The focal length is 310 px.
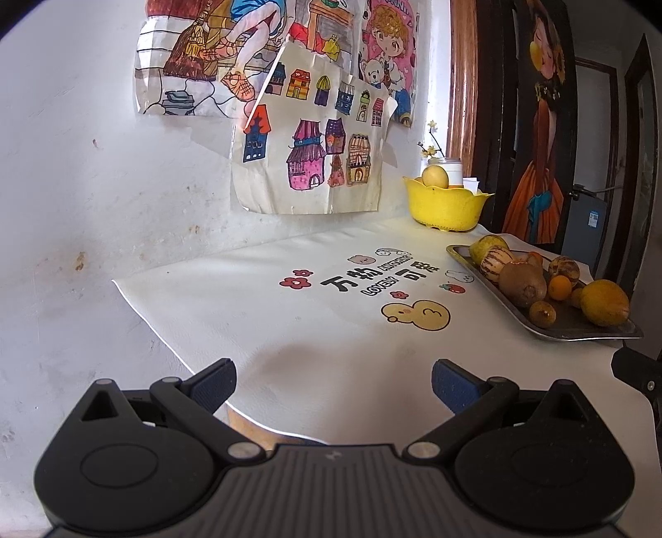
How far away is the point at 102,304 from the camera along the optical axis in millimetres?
267

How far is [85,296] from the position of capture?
24.8 cm

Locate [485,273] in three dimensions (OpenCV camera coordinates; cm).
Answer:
(19.2, -1.8, 35.3)

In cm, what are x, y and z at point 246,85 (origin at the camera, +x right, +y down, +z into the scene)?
(-11.1, -25.8, 31.9)

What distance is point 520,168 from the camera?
2.976 feet

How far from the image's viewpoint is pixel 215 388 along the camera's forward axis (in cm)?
11.0

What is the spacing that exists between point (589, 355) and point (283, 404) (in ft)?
0.89

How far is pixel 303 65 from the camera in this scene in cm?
35.8

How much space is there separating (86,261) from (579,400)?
0.38 m

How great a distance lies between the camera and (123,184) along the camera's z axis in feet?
0.83

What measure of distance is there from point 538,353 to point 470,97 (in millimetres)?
709

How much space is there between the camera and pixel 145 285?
0.876ft

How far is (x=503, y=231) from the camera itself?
988 mm

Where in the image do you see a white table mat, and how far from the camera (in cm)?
(290, 331), 22.7 cm

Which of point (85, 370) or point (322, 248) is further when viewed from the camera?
point (322, 248)

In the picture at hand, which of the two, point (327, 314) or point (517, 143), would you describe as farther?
point (517, 143)

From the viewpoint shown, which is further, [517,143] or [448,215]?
[517,143]

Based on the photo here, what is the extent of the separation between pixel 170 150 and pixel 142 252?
0.389 ft
